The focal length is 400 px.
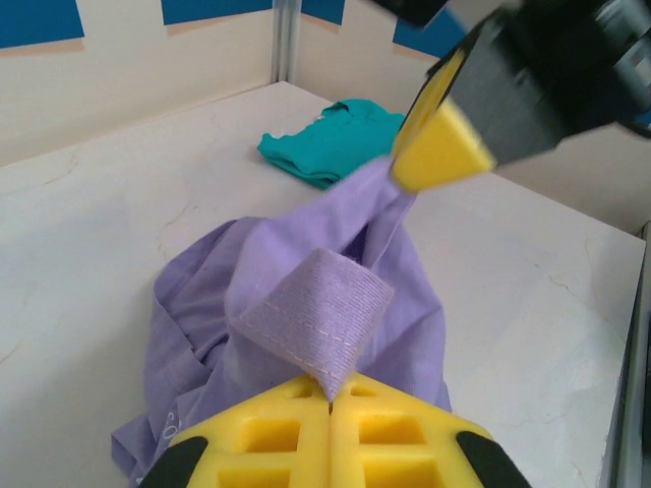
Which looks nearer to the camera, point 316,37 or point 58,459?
point 58,459

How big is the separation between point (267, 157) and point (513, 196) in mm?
375

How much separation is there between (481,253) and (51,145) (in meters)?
0.596

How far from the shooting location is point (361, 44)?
0.742 metres

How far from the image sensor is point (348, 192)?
167 millimetres

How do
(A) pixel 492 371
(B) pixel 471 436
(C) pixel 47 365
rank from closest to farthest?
(B) pixel 471 436, (C) pixel 47 365, (A) pixel 492 371

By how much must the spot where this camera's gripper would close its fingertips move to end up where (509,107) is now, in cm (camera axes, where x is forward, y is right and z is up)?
(7.2, 7.5, 9.2)

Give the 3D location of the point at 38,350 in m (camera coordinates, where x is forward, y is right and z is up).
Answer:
(0.326, -0.237, -0.088)

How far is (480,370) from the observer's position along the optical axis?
0.368 metres

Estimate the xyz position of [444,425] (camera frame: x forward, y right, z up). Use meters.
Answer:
(0.066, 0.020, -0.030)

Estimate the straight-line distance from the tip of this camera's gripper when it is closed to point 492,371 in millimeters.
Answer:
326

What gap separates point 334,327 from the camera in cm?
8.3

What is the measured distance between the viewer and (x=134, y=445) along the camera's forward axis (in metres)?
0.256

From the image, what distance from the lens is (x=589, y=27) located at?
14.9 centimetres

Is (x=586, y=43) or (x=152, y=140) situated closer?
(x=586, y=43)

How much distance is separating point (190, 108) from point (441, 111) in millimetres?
666

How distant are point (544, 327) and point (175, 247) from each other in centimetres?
40.3

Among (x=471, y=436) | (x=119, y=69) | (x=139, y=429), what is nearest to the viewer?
(x=471, y=436)

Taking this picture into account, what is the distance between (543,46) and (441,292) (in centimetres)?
30.4

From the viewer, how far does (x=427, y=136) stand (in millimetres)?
166

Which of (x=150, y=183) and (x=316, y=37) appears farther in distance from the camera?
(x=316, y=37)

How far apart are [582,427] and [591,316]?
14.8 centimetres

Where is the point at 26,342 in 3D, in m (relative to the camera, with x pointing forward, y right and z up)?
(0.330, -0.250, -0.082)

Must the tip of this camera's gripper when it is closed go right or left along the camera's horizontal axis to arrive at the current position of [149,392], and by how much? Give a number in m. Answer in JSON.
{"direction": "left", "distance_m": 0.121}

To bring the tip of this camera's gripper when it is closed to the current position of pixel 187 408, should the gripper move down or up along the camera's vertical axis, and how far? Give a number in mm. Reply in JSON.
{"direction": "down", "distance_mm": 62}

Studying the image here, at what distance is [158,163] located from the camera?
0.550 metres

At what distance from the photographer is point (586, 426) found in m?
0.339
